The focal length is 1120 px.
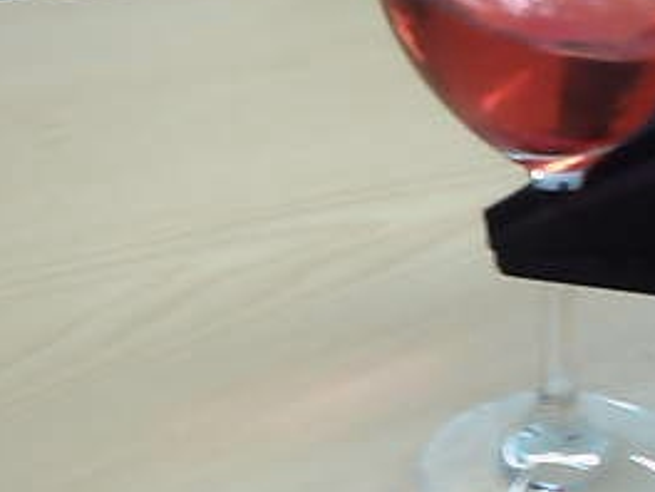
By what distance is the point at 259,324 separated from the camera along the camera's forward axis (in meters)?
0.42

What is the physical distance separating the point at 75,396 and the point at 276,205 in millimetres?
159

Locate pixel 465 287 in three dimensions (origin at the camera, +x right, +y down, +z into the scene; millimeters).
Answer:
(55, 16, 447)

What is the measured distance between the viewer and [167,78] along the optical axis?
25.21 inches

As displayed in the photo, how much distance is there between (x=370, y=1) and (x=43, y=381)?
466mm

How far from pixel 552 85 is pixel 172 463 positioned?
19.1cm

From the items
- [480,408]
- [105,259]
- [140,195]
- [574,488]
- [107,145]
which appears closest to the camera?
[574,488]

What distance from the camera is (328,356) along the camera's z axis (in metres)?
0.40

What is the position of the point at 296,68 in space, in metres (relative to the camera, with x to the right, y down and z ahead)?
(-0.018, -0.102, 0.659)

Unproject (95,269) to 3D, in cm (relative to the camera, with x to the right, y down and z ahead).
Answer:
(-9.3, 1.0, 45.1)

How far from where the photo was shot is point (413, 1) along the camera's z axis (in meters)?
0.21

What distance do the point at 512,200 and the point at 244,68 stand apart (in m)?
0.41

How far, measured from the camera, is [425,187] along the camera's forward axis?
0.53 m

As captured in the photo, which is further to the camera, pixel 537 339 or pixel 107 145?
pixel 107 145

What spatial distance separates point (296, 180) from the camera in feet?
1.74

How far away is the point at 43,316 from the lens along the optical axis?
419 mm

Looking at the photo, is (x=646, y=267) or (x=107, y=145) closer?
(x=646, y=267)

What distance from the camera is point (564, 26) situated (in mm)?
202

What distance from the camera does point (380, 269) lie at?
1.501 ft

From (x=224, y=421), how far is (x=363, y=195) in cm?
17.9

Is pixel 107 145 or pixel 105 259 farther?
pixel 107 145

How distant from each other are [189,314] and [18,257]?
83 millimetres

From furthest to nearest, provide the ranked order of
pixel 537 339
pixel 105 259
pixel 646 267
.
1. pixel 105 259
2. pixel 537 339
3. pixel 646 267
